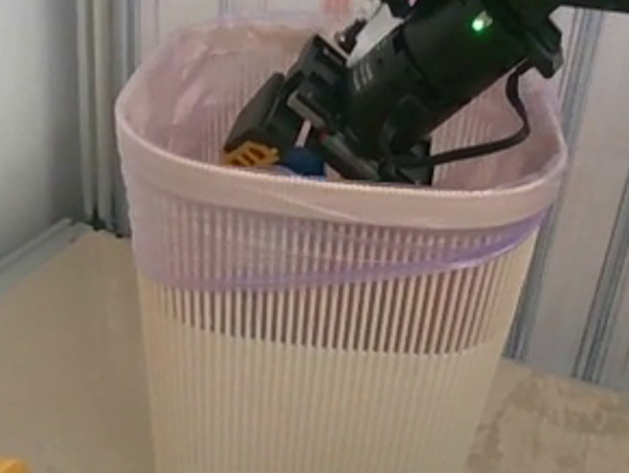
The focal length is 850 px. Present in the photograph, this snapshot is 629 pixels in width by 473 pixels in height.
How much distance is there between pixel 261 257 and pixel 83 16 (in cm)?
54.8

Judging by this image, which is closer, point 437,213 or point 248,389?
point 437,213

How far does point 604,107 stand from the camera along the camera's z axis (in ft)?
2.35

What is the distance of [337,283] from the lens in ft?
1.37

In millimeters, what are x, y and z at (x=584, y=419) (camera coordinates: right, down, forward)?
(228, 154, 716)

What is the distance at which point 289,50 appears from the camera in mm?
606

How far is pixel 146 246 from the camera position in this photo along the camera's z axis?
1.480 ft

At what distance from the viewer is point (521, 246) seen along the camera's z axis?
1.418 ft

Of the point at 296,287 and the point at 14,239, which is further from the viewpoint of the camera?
the point at 14,239

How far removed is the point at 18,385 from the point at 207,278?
341 mm

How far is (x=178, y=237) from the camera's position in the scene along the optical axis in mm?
425

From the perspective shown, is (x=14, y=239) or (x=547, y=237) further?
(x=14, y=239)

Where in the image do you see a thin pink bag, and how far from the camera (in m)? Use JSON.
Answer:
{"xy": [202, 215], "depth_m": 0.411}

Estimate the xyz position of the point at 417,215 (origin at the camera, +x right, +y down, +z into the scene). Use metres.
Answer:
(0.048, -0.010, 0.392)

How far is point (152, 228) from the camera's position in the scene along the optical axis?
17.16 inches

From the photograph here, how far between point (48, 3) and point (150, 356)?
531mm

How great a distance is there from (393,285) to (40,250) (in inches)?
22.54

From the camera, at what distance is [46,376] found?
71.5 cm
